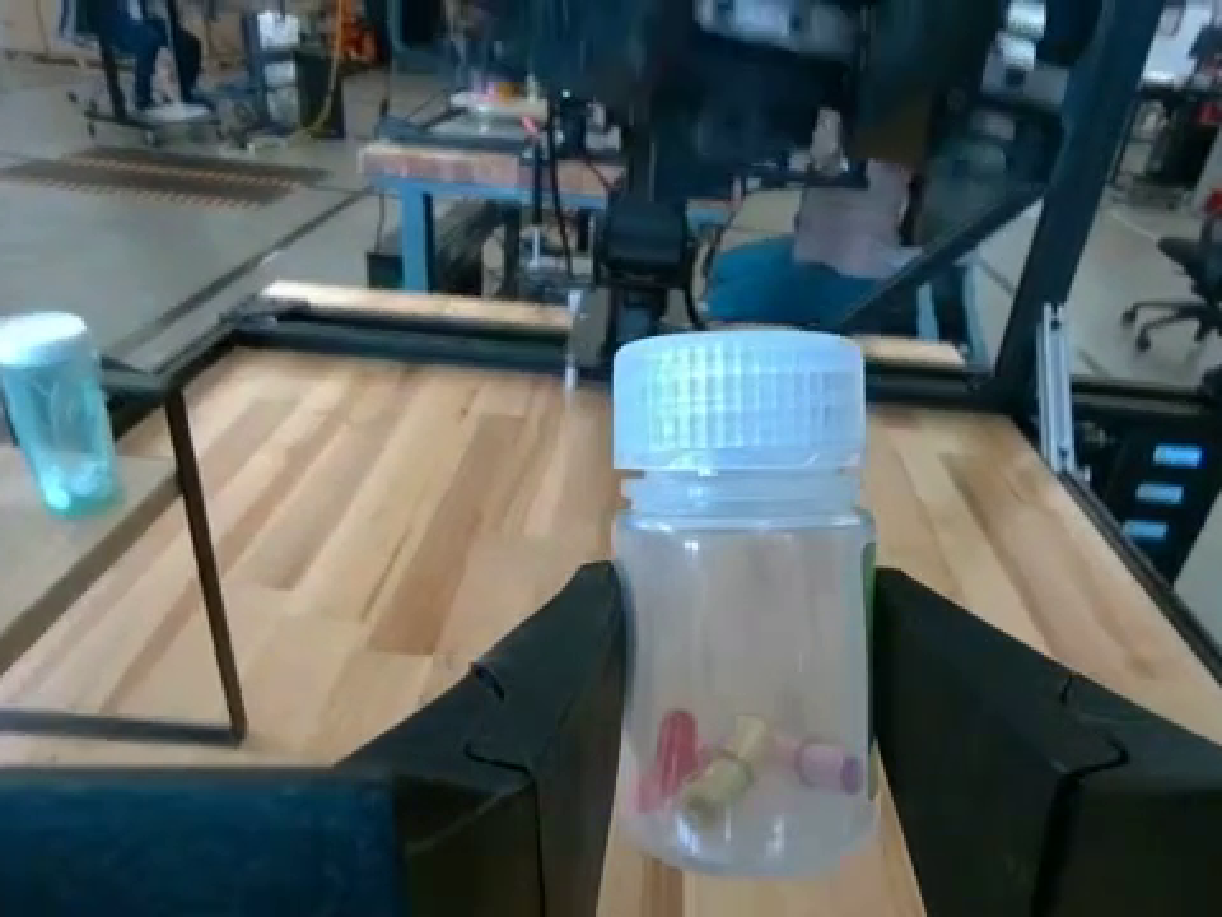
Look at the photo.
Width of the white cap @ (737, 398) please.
1.6 cm
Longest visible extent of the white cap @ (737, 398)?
3.1 cm
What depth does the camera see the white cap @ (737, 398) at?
9.6 cm
